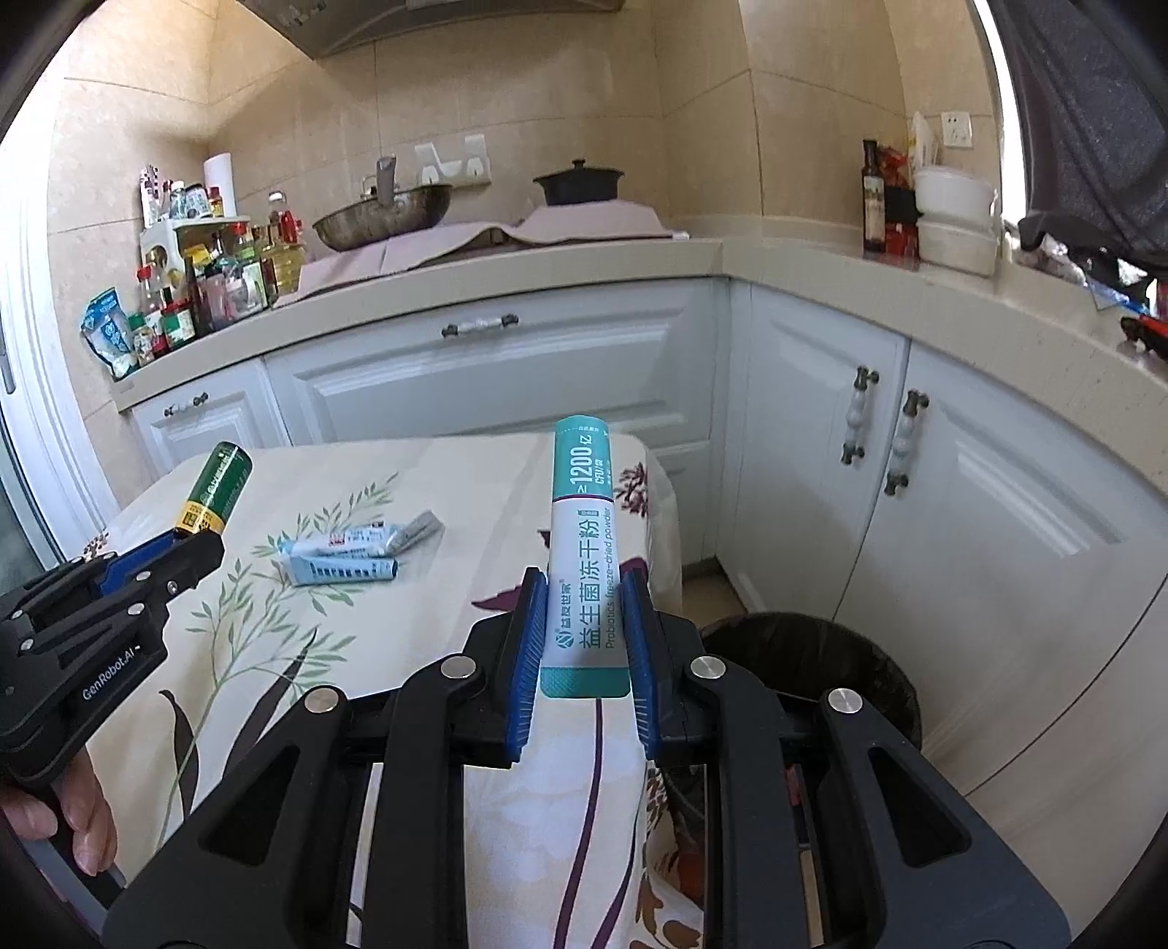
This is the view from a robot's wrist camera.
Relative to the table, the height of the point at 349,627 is 0 mm.
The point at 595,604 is 112 mm above the table.
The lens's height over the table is 204 mm.
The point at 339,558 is 20 mm above the table.
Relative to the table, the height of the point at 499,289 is 129 mm.
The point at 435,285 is 153 mm above the table.
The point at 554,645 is 107 mm above the table.
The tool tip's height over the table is 107 mm.
